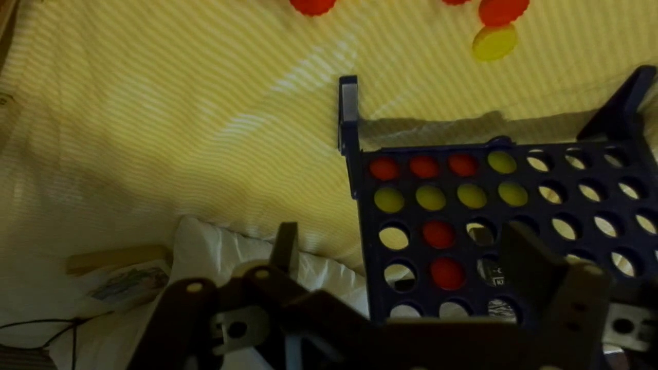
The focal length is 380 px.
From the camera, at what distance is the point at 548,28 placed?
27.6 centimetres

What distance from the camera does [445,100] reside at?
0.33m

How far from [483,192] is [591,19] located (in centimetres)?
14.5

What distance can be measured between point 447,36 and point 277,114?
152 millimetres

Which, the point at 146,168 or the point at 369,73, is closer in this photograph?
the point at 369,73

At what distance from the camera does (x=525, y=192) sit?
1.034 ft

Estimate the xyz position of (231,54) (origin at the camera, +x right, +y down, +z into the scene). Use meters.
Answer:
(-0.073, -0.097, 0.275)

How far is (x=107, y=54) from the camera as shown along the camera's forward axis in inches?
10.51

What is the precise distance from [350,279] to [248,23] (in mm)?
456

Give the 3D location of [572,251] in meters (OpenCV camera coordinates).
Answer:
(0.188, 0.049, 0.293)

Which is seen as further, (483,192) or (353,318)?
(483,192)

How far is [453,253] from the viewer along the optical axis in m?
0.28

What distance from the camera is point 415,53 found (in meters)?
0.29

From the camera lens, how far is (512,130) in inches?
14.56

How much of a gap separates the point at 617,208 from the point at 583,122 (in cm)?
10.0

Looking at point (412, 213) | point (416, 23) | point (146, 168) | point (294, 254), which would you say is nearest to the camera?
point (294, 254)

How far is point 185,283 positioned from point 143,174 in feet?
1.03

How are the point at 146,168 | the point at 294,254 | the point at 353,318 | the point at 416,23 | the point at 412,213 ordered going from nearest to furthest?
the point at 353,318 < the point at 294,254 < the point at 416,23 < the point at 412,213 < the point at 146,168

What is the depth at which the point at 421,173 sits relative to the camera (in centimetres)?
32.0

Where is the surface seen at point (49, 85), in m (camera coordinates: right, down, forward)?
(-0.217, -0.079, 0.290)

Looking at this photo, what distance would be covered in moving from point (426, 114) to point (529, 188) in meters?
0.11

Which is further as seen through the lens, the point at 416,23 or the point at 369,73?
the point at 369,73

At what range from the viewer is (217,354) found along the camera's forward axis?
0.11 metres
